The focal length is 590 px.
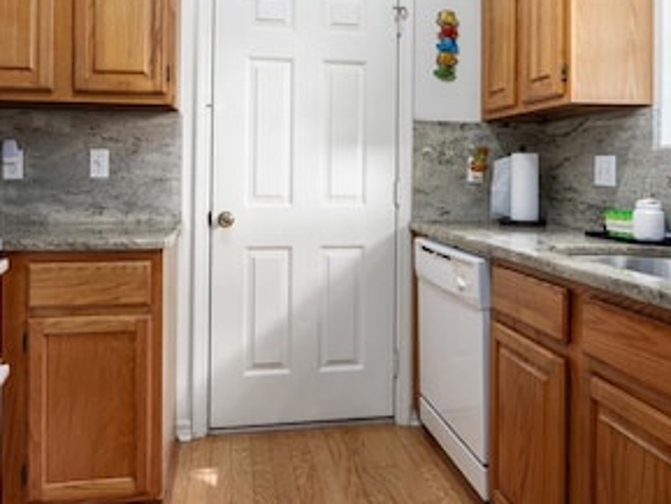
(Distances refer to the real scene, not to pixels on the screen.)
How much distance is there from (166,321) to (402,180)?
1223 mm

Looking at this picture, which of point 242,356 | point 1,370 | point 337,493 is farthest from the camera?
point 242,356

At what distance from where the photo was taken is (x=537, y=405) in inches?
65.6

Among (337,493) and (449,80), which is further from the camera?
(449,80)

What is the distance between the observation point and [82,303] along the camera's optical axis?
1.87 meters

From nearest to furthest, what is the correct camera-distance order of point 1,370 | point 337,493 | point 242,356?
point 1,370 < point 337,493 < point 242,356

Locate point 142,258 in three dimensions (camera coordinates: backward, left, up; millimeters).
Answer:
(-1891, 614, -8)

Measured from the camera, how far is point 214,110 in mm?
2486

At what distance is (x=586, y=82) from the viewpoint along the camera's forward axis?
200 centimetres

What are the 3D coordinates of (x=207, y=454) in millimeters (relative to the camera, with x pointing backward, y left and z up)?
(-2525, 519, -788)

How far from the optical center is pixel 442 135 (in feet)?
8.88

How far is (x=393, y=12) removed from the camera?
2.58 metres

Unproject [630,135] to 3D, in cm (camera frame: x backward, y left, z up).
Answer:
(-217, -109, 45)

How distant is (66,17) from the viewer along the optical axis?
78.7 inches

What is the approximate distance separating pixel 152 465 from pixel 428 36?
6.75ft

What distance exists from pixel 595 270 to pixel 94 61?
176cm

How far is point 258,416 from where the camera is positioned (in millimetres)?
2714

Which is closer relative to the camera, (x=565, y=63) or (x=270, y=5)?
(x=565, y=63)

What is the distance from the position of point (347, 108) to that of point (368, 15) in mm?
435

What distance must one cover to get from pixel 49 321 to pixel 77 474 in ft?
1.60

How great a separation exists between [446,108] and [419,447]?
1480 mm

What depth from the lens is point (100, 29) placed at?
6.64ft

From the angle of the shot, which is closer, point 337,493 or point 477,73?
point 337,493
